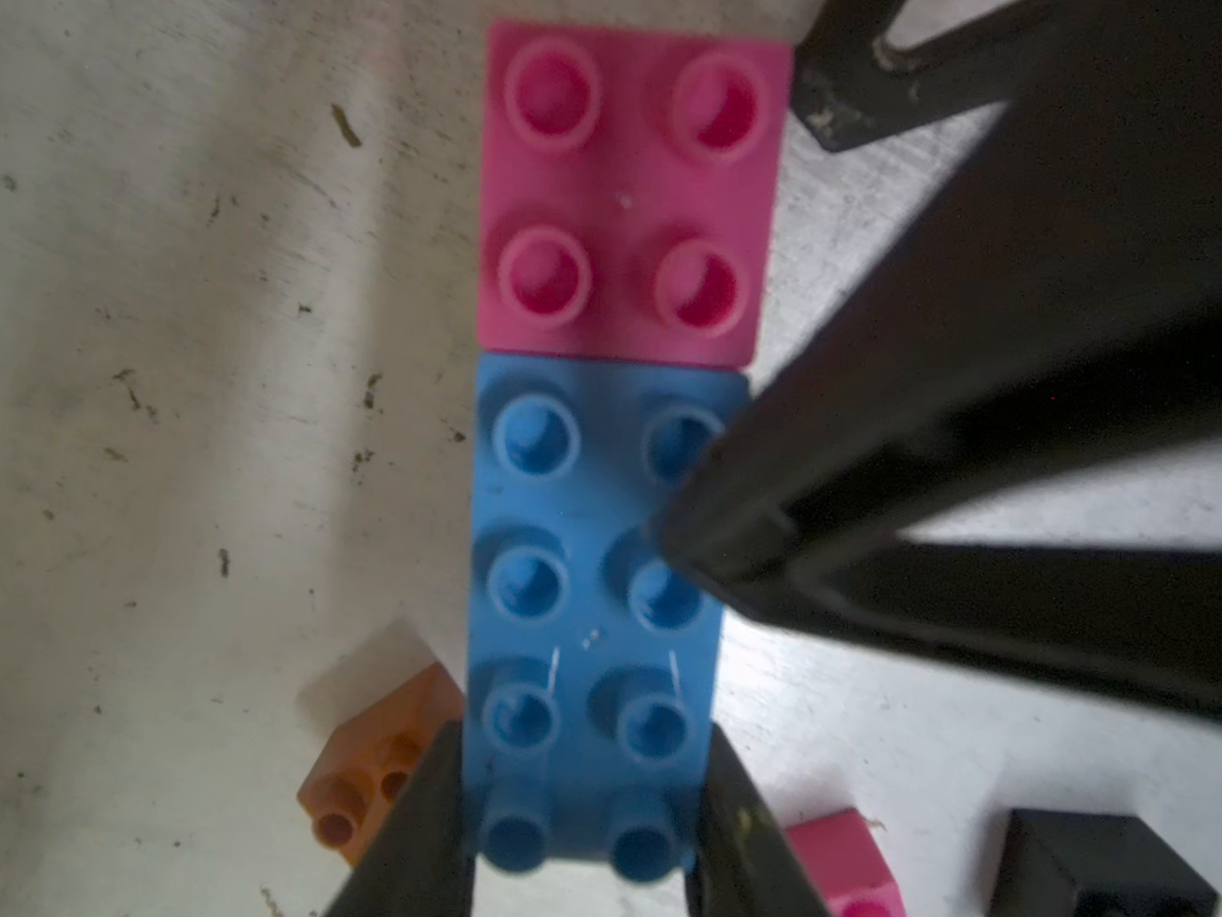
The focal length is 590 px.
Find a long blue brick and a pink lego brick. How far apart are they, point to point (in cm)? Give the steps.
Long blue brick: at (592, 629), depth ≈ 7.6 cm
Pink lego brick: at (626, 271), depth ≈ 6.7 cm
Difference across the image ≈ 4.1 cm
Depth difference = 7.6 - 6.7 = 0.9 cm
Total distance = √(difference across the image² + depth difference²) = √(4.1² + 0.9²) = 4.2 cm
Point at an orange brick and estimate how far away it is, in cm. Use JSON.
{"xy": [373, 752], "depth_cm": 12.0}
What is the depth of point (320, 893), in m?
0.15
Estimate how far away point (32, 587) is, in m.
0.14
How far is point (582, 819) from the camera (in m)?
0.08
